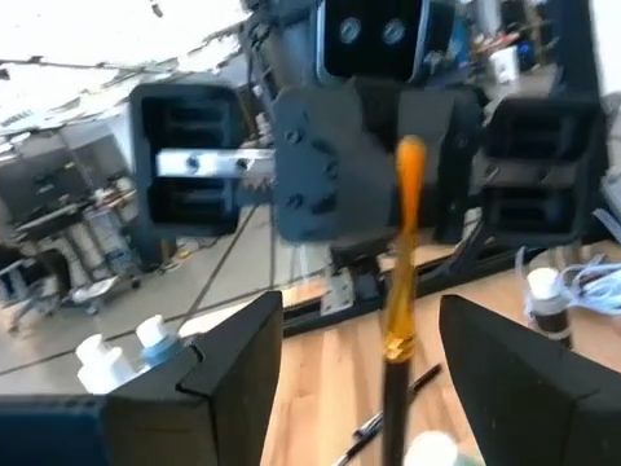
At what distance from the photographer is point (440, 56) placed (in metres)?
0.180

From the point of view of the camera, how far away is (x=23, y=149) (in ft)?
14.244

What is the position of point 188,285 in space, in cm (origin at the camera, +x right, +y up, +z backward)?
(-108.8, -46.9, -377.7)

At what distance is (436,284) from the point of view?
0.651 metres

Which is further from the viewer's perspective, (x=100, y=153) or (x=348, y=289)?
(x=100, y=153)

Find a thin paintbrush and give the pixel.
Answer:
(400,322)

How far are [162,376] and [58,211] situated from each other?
185.96 inches

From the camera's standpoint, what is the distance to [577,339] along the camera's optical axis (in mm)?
451

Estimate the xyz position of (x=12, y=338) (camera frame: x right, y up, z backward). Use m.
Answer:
(-2.881, -1.021, -4.104)

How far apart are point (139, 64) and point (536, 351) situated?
16.643 feet

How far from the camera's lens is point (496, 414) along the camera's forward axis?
0.254 feet

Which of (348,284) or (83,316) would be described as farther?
(83,316)

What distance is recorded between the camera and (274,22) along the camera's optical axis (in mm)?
232

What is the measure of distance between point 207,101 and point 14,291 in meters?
4.766

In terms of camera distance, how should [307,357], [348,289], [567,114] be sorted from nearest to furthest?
[567,114], [307,357], [348,289]

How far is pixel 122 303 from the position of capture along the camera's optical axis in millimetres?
3975

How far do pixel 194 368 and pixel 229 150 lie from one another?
12.0 centimetres

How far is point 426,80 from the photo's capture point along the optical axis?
18.1 centimetres
